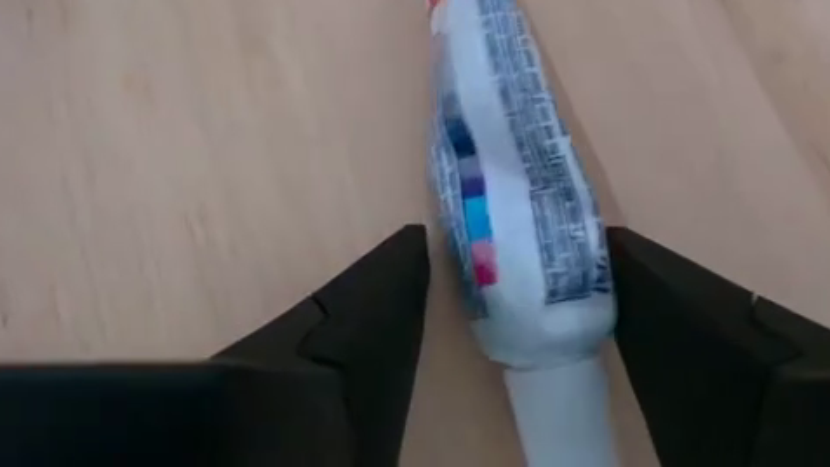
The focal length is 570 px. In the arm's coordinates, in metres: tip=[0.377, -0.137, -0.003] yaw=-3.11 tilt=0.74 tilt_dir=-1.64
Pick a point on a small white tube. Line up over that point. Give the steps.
Small white tube: pixel (505, 136)
Where the gripper would land: (517, 257)
Gap right in the picture ≈ -0.006 m
Gap up in the picture ≈ 0.013 m
Picture right, in the arm's axes = (cos(yaw), sin(yaw)) = (cos(-3.11), sin(-3.11)) = (-1.000, -0.032)
Picture up, in the arm's axes = (-sin(yaw), cos(yaw)) = (0.032, -1.000)
Move = gap right × picture right + gap up × picture up = -0.006 × (-1.000, -0.032) + 0.013 × (0.032, -1.000) = (0.006, -0.013) m
Goal = tip + move = (0.377, -0.137) + (0.006, -0.013) = (0.383, -0.150) m
Distance to move = √(0.006² + (-0.013)²) = 0.014 m
Lined up already (within 0.02 m)? 0.014 < 0.02, so yes
